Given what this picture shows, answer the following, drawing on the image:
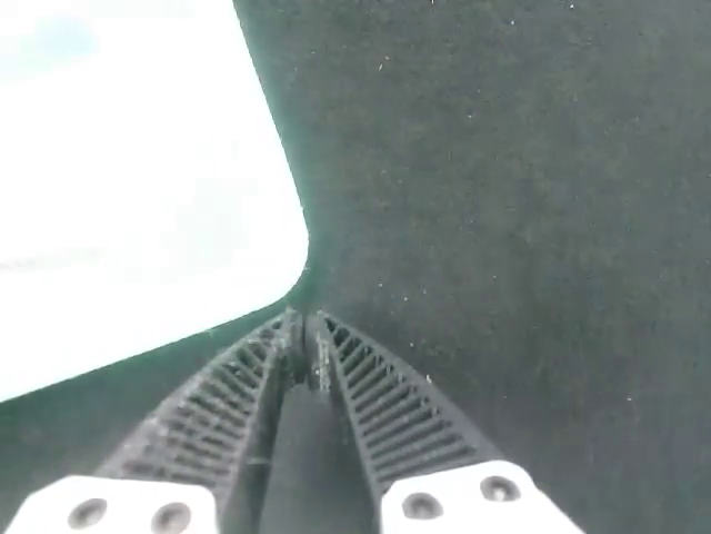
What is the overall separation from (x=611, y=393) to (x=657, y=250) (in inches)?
2.38

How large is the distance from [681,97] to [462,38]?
101 mm

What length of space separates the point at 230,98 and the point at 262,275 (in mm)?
65

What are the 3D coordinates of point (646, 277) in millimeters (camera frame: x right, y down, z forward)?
(113, 7, 192)

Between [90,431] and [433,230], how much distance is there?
12.5 centimetres

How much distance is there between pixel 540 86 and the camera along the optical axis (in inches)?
8.18

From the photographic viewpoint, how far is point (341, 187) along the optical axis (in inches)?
7.03

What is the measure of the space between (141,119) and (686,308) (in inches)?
8.16

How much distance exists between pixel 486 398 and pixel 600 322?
5.3 centimetres

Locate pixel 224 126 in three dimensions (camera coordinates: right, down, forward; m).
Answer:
(-0.042, -0.045, 0.171)

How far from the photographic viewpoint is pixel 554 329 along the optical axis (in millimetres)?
180

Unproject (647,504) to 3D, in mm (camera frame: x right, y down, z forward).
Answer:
(100, 82, 169)

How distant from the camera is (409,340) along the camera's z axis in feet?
0.56

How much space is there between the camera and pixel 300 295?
0.546 ft

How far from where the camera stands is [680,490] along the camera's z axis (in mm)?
172

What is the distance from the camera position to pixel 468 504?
75mm

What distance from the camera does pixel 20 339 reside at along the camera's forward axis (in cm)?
14.5

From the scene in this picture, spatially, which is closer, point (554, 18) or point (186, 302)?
point (186, 302)

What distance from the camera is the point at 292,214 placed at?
16.8cm

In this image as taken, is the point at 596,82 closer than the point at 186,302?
No
